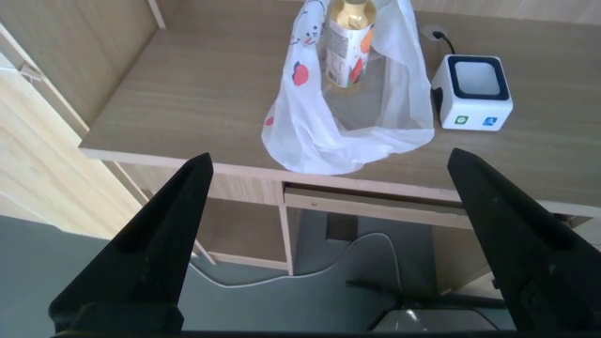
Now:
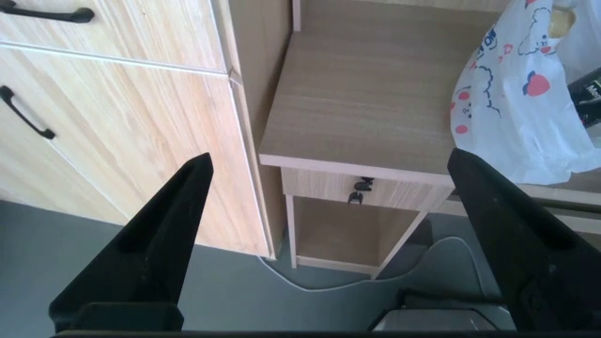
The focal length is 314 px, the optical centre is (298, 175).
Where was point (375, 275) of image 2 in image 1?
[290, 271]
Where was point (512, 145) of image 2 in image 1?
[292, 136]
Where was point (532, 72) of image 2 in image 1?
[298, 62]
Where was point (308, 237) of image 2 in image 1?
[223, 233]
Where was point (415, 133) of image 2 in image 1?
[238, 126]
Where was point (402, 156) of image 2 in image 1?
[215, 148]
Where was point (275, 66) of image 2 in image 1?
[128, 62]
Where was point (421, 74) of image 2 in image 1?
[269, 68]
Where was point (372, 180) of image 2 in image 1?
hidden
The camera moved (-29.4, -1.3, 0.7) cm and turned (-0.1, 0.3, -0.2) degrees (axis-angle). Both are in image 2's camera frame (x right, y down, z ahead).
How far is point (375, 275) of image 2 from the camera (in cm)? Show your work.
In image 1: (290, 271)
Lens distortion: small
Corrected for the turn = (290, 271) rotated by (0.1, -0.3, 0.2) degrees = (288, 270)
Parallax in x = 288 − 375 = -87 px
Pixels from centre = 288 − 298 = -10 px
Depth = (focal length × move right − pixels from centre × move ahead) ÷ parallax = (314 × (-29.4) − (-10) × 0.7) ÷ (-87) = (-9231.6 − (-7)) ÷ (-87) = -9224.6 ÷ (-87) = 106.0 cm
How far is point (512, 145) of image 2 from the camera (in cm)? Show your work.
In image 1: (292, 136)
Lens distortion: small
Corrected for the turn = (292, 136) rotated by (0.1, -0.3, 0.2) degrees = (290, 135)
Parallax in x = 290 − 512 = -222 px
Pixels from centre = 290 − 298 = -8 px
Depth = (focal length × move right − pixels from centre × move ahead) ÷ parallax = (314 × (-29.4) − (-8) × 0.7) ÷ (-222) = (-9231.6 − (-5.6)) ÷ (-222) = -9226 ÷ (-222) = 41.6 cm
